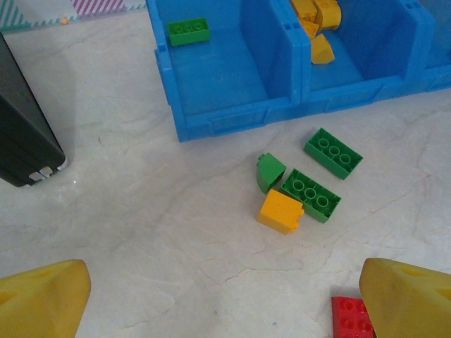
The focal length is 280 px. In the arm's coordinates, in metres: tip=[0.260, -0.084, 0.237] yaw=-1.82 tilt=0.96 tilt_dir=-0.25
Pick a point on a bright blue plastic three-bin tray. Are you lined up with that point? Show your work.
Bright blue plastic three-bin tray: pixel (248, 77)
Spot straight below the gripper: (221, 307)
Gap right in the image ≈ 0.042 m
Gap up in the image ≈ 0.312 m
Image right, in the arm's axes = (cos(yaw), sin(yaw)) = (cos(-1.82), sin(-1.82)) = (-0.247, -0.969)
Image up, in the arm's axes = (-sin(yaw), cos(yaw)) = (0.969, -0.247)
Move = gap right * image right + gap up * image up = 0.042 * (-0.247, -0.969) + 0.312 * (0.969, -0.247) = (0.292, -0.118) m
Goal = tip + move = (0.260, -0.084) + (0.292, -0.118) = (0.552, -0.202) m
Distance to move = sqrt(0.292^2 + (-0.118)^2) = 0.315 m
Lined up (within 0.02 m)? 0.315 >= 0.02, so no
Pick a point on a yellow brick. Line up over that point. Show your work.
Yellow brick: pixel (280, 213)
Spot straight below the gripper: (221, 307)
Gap right in the image ≈ 0.064 m
Gap up in the image ≈ 0.090 m
Image right, in the arm's axes = (cos(yaw), sin(yaw)) = (cos(-1.82), sin(-1.82)) = (-0.247, -0.969)
Image up, in the arm's axes = (-sin(yaw), cos(yaw)) = (0.969, -0.247)
Move = gap right * image right + gap up * image up = 0.064 * (-0.247, -0.969) + 0.090 * (0.969, -0.247) = (0.071, -0.084) m
Goal = tip + move = (0.260, -0.084) + (0.071, -0.084) = (0.331, -0.168) m
Distance to move = sqrt(0.071^2 + (-0.084)^2) = 0.110 m
Lined up already (within 0.02 m)? 0.110 >= 0.02, so no
